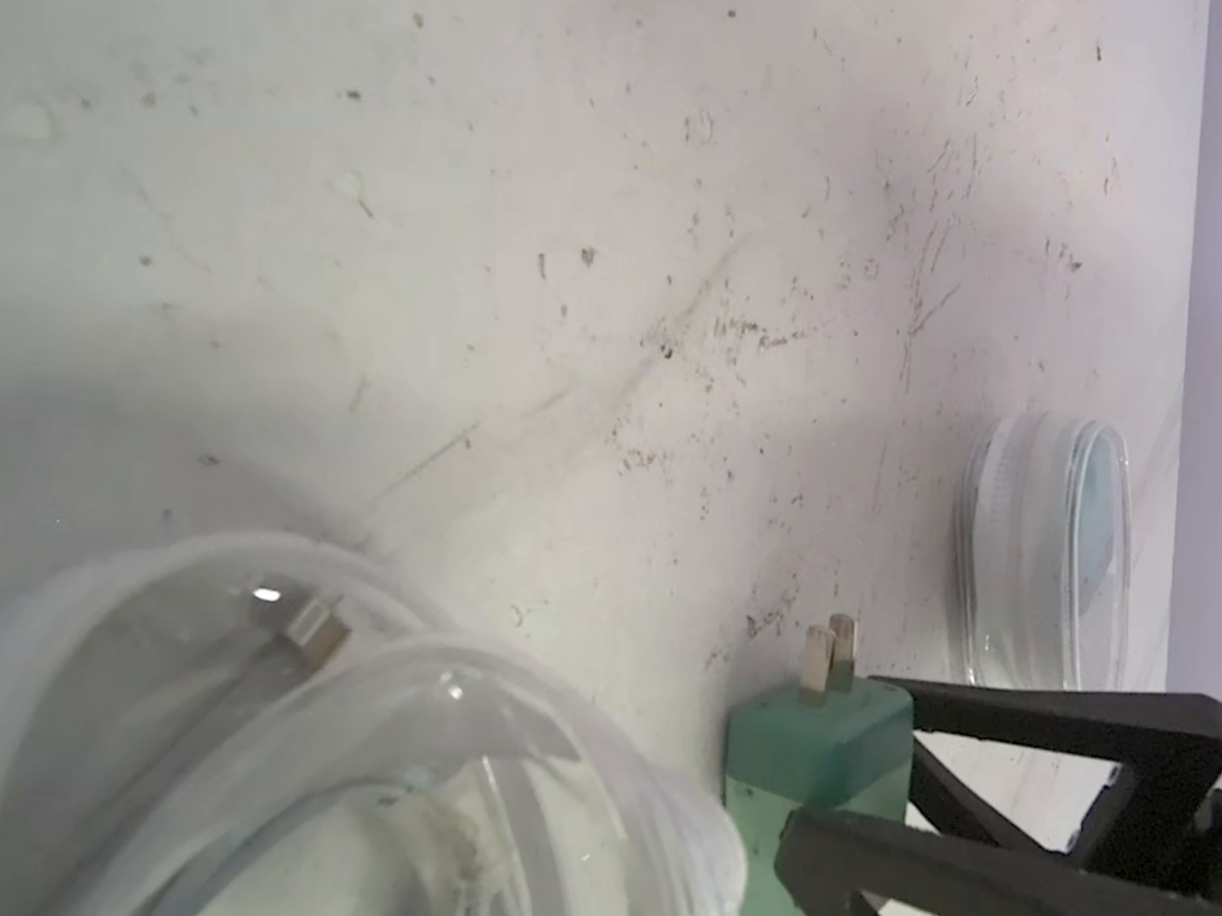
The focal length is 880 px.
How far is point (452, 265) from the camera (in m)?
0.12
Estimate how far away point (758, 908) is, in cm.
18.4
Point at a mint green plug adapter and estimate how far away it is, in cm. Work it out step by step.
Position in the image: (816, 738)
Opposite edges: (725, 784), (908, 790)
Apparent span = √((908 - 725)² + (790 - 784)²) = 183 px
Actual span ≈ 3.9 cm
Distance = focal length × actual span / apparent span = 880 × 3.9 / 183 = 18.8 cm
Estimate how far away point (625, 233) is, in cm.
15.2
